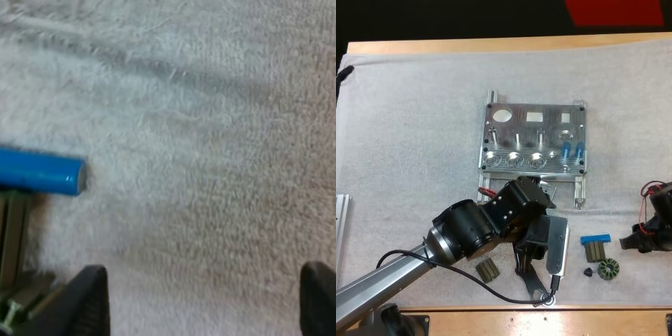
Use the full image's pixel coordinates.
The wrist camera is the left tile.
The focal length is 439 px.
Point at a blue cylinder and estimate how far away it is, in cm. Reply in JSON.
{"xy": [12, 169], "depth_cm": 20.1}
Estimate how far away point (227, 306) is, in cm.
21.6
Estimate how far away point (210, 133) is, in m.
0.213
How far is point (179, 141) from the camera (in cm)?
21.4
